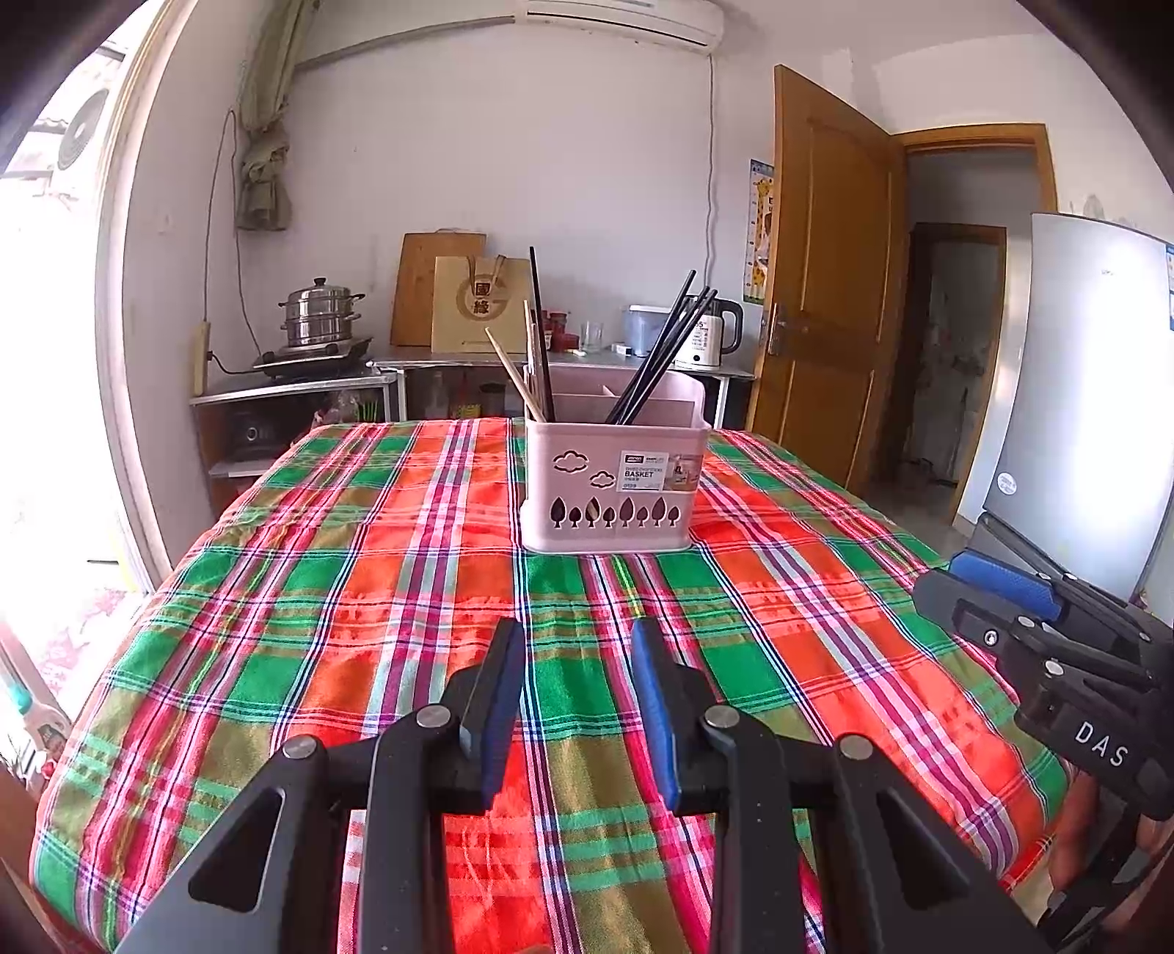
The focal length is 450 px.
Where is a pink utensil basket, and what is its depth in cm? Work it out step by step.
Pixel: (605, 488)
Opposite edges: (526, 457), (701, 467)
Span in pixels = √((701 − 526)² + (467 − 457)²) = 175 px
Real span ≈ 14.1 cm
Depth = focal length × real span ÷ span in pixels = 450 × 14.1 ÷ 175 = 36.3 cm
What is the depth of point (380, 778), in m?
0.059
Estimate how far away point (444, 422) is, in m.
0.663
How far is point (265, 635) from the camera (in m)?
0.242
